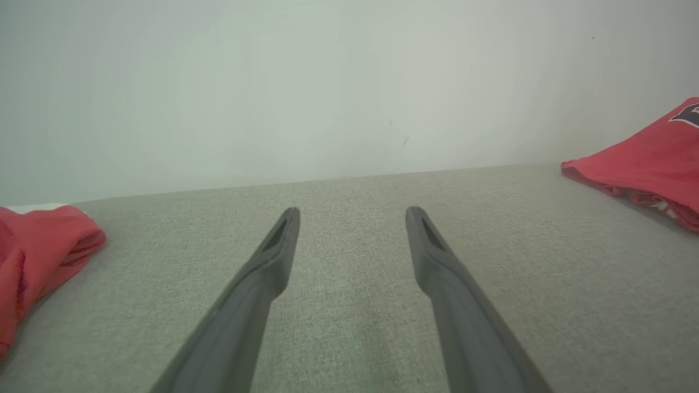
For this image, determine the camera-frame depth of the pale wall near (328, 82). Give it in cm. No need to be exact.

43

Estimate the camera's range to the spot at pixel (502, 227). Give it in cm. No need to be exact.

24

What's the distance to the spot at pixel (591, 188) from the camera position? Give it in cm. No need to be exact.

33

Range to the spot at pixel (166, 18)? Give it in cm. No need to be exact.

34

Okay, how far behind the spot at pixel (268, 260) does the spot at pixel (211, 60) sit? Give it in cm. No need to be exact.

30

